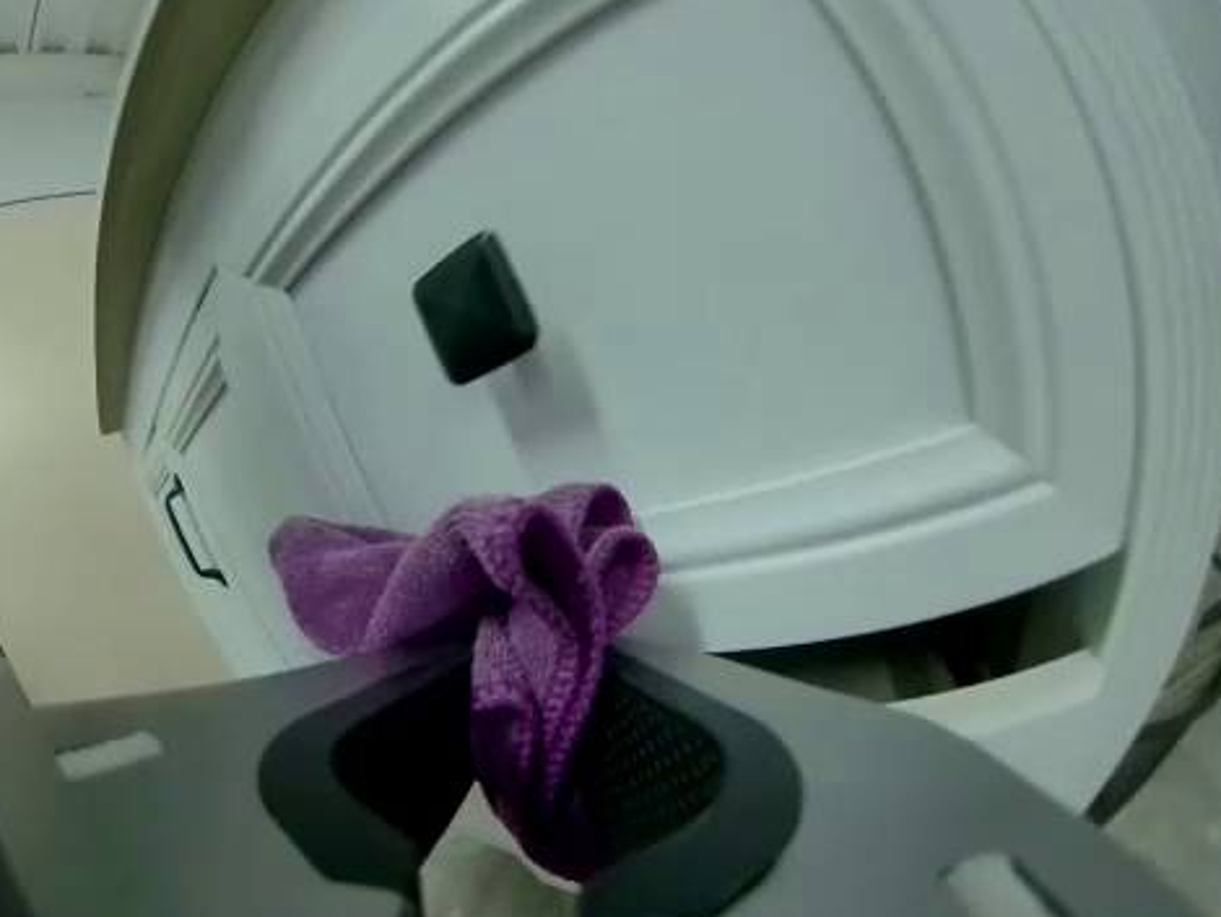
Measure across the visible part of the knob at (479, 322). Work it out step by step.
Real size ≈ 3.0 cm
Opposite edges: (447, 257), (500, 364)
Apparent size = √((500 - 447)² + (364 - 257)²) = 119 px
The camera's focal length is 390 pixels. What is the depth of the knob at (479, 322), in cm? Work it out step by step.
Depth = focal length × real size / apparent size = 390 × 3.0 / 119 = 9.8 cm
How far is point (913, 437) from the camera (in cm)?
7.1
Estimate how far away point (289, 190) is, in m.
0.118
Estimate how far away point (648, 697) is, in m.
0.068
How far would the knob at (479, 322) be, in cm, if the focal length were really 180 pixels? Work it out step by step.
Depth = focal length × real size / apparent size = 180 × 3.0 / 119 = 4.5 cm
